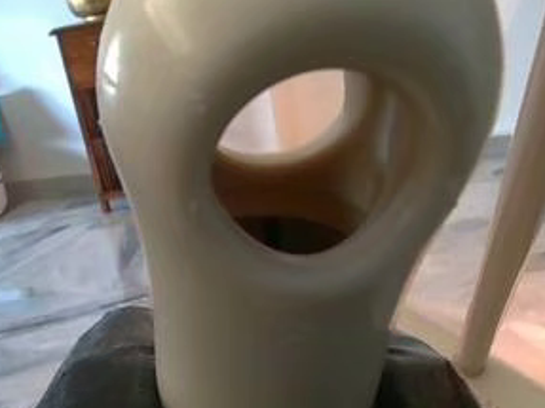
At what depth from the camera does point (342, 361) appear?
2.56 inches

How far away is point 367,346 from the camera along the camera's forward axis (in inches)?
2.62

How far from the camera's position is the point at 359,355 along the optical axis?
0.217 feet

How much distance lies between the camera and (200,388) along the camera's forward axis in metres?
0.066

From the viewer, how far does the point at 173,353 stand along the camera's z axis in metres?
0.067

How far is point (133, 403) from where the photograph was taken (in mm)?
71

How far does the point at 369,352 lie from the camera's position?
0.067 m

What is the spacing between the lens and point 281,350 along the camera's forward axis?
2.46 inches
